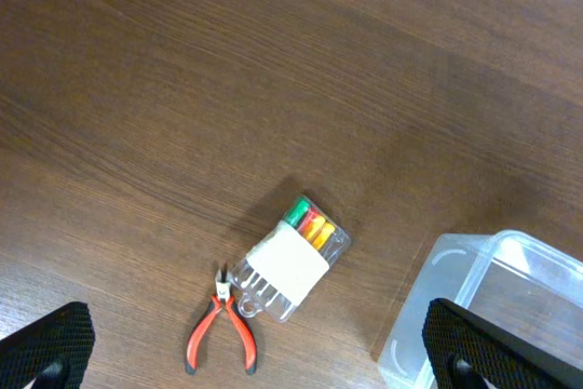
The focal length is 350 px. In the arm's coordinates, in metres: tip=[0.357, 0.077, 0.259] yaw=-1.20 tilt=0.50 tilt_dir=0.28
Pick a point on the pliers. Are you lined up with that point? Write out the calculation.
Pliers: at (222, 298)
Spot straight below the gripper: (247, 239)
Gap right in the picture ≈ -0.023 m
Gap up in the picture ≈ -0.060 m
Picture right, in the arm's axes = (cos(yaw), sin(yaw)) = (cos(-1.20), sin(-1.20)) = (0.362, -0.932)
Picture up, in the arm's axes = (-sin(yaw), cos(yaw)) = (0.932, 0.362)
Move = gap right * picture right + gap up * picture up = -0.023 * (0.362, -0.932) + (-0.060) * (0.932, 0.362) = (-0.064, 0.000) m
New position = tip + move = (0.357, 0.077) + (-0.064, 0.000) = (0.293, 0.077) m
Distance to move = sqrt((-0.064)^2 + 0.000^2) = 0.064 m
Lined up (within 0.02 m)? 0.064 >= 0.02, so no
